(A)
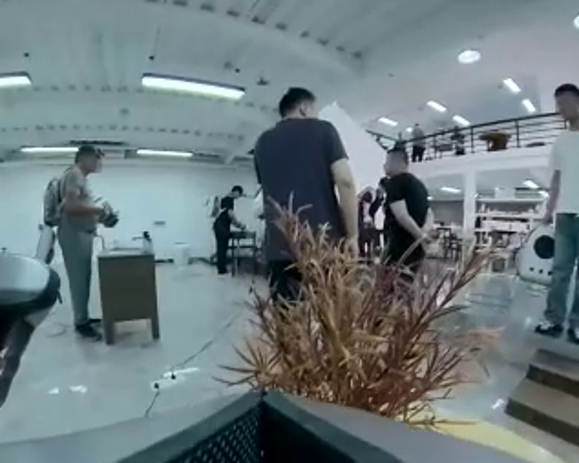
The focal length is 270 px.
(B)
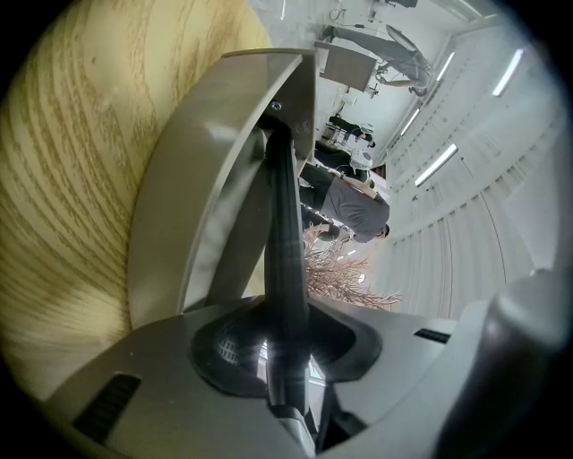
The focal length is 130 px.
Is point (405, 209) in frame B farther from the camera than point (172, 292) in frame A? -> No
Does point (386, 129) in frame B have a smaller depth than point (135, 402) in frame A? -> No
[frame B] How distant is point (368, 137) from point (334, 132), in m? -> 1.13 m
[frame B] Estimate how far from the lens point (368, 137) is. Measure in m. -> 3.34 m
